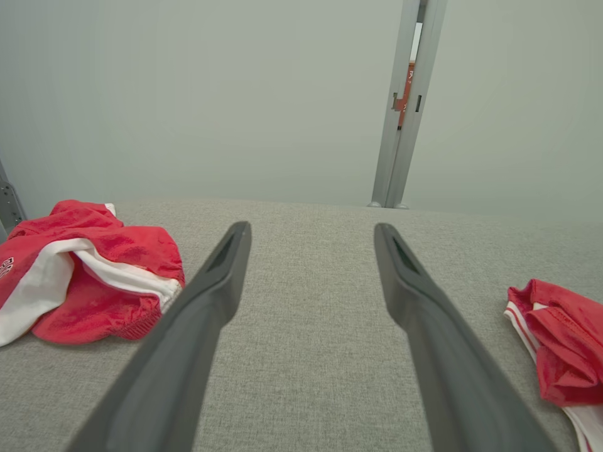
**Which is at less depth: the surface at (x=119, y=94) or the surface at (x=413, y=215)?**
The surface at (x=413, y=215).

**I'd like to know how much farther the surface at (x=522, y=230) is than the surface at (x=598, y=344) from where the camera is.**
0.224 meters.

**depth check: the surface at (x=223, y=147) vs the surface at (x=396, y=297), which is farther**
The surface at (x=223, y=147).

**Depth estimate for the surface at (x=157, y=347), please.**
0.062 meters.

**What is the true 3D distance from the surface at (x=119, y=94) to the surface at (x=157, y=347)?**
0.787 meters.

